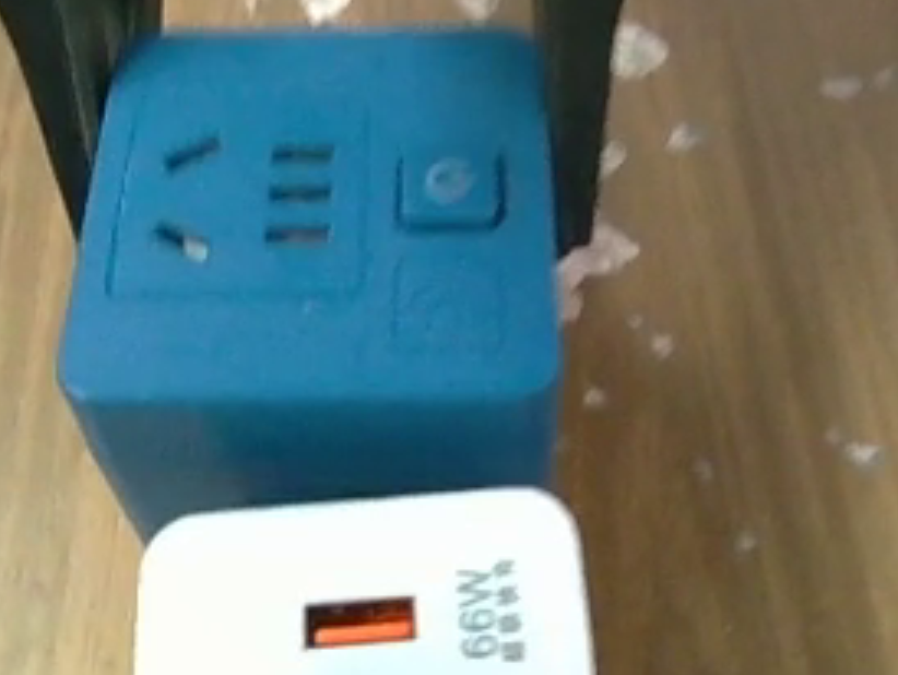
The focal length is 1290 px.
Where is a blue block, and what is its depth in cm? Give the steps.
Pixel: (316, 312)
Endpoints: (72, 289), (553, 266)
Span in pixels = sqrt((553 - 72)^2 + (289 - 266)^2) = 482 px
True span ≈ 5.8 cm
Distance = focal length * true span / span in pixels = 1290 * 5.8 / 482 = 15.5 cm
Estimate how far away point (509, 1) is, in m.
0.310
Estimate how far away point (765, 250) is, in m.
0.265
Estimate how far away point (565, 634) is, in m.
0.140
